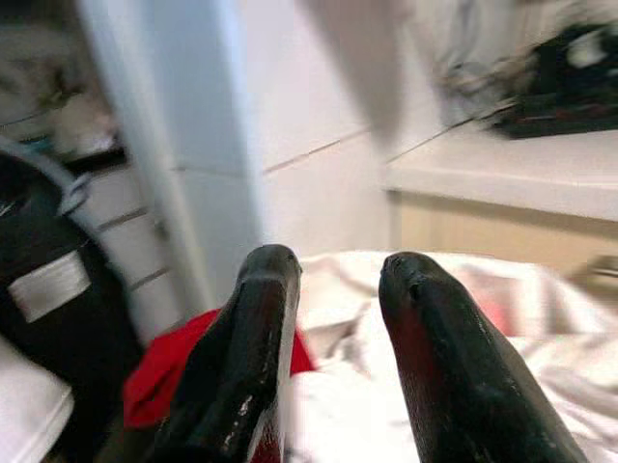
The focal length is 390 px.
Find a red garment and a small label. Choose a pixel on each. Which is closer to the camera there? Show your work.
Red garment: pixel (151, 386), depth ≈ 25.9 cm
Small label: pixel (43, 289), depth ≈ 42.3 cm
Depths: 25.9 < 42.3
Answer: red garment
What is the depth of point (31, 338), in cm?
41.7
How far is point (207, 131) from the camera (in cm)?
38.3
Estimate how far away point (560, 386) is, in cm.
27.6
